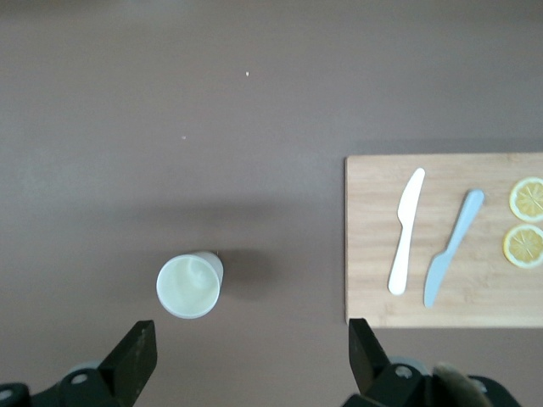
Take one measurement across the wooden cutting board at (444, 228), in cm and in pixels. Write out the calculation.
Actual size ≈ 23.8 cm
Endpoints: (444, 154), (444, 326)
Size in the image = 326 − 154 = 172 px
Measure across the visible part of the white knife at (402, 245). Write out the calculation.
Actual size ≈ 17.0 cm
Endpoints: (394, 293), (415, 170)
Size in the image = √((415 − 394)² + (293 − 170)²) = 125 px
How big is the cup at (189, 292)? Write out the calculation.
Actual size ≈ 7.8 cm
Endpoints: (189, 253), (189, 318)
Size in the image = 318 − 253 = 65 px
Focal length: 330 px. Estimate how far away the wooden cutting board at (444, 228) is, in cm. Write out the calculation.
Depth = focal length × actual size / size in the image = 330 × 23.8 / 172 = 45.7 cm
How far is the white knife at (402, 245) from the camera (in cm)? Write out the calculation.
Depth = focal length × actual size / size in the image = 330 × 17.0 / 125 = 44.9 cm
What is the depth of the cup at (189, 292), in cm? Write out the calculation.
Depth = focal length × actual size / size in the image = 330 × 7.8 / 65 = 39.6 cm
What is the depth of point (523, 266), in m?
0.44
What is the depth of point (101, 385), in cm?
10.1
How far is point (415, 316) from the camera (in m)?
0.45
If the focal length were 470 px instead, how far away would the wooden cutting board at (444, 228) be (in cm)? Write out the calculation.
Depth = focal length × actual size / size in the image = 470 × 23.8 / 172 = 65.0 cm
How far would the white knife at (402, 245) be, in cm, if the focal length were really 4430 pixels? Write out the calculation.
Depth = focal length × actual size / size in the image = 4430 × 17.0 / 125 = 602.5 cm
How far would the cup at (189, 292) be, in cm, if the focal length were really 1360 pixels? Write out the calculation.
Depth = focal length × actual size / size in the image = 1360 × 7.8 / 65 = 163.2 cm
